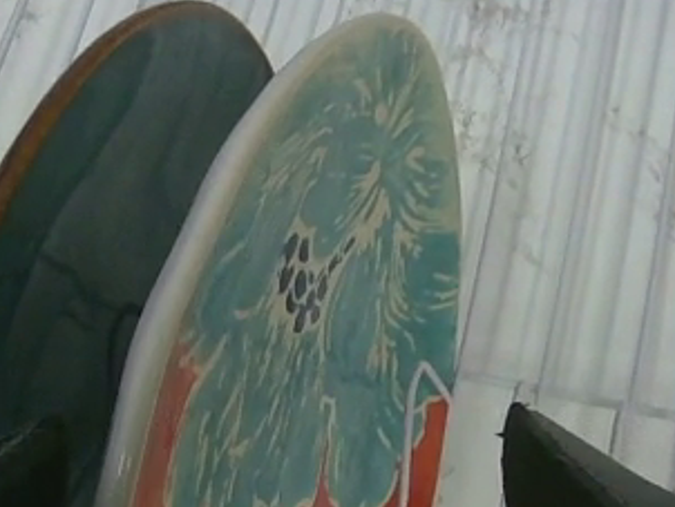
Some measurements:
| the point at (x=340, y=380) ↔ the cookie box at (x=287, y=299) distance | no cookie box in this image |
| the point at (x=457, y=88) depth from viewpoint | 38.5 centimeters |
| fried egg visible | N |
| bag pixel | no bag visible |
| depth of the point at (x=36, y=340) | 15.1 centimeters |
| depth reading for the red floral plate at (x=280, y=458) | 18.7 centimeters |
| dark teal plate in view | Y |
